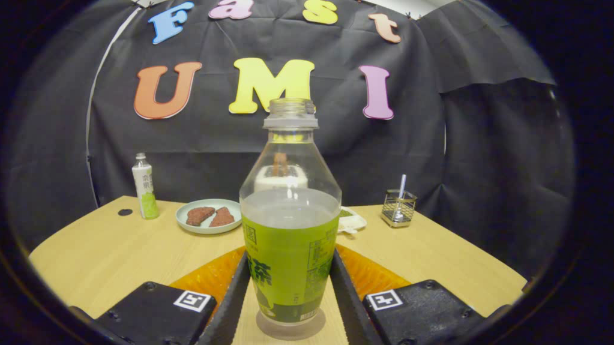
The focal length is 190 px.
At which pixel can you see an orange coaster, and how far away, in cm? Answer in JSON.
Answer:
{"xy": [208, 276], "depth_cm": 8.8}

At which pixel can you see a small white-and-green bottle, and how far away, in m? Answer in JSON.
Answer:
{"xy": [144, 187], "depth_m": 0.385}

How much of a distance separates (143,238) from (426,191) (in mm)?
1188

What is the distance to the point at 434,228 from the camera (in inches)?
18.25

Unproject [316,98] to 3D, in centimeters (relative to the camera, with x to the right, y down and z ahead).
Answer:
(4.2, -33.1, 70.2)

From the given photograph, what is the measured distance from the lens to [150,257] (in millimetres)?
258

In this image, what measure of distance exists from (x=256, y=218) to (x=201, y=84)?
736mm

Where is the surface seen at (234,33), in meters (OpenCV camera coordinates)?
(-0.287, -0.677, 0.561)

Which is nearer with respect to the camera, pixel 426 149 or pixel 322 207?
pixel 322 207

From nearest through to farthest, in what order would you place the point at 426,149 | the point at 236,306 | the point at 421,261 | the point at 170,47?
1. the point at 236,306
2. the point at 421,261
3. the point at 170,47
4. the point at 426,149

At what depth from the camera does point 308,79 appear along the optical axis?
68.3 cm

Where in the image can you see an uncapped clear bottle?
(290, 234)

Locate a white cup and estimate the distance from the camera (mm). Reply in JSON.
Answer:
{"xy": [280, 179], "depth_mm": 101}

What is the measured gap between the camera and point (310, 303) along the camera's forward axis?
111 millimetres

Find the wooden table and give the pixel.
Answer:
(106,252)

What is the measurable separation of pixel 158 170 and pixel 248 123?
0.415 metres

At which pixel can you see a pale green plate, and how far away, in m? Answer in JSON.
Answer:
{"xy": [184, 222], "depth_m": 0.431}

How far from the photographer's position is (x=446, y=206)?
83.9 cm

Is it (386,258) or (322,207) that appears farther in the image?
(386,258)

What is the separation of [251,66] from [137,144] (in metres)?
0.579

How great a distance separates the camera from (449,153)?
83.6 centimetres

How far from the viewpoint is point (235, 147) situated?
0.655 meters

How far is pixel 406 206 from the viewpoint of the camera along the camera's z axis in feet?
1.642
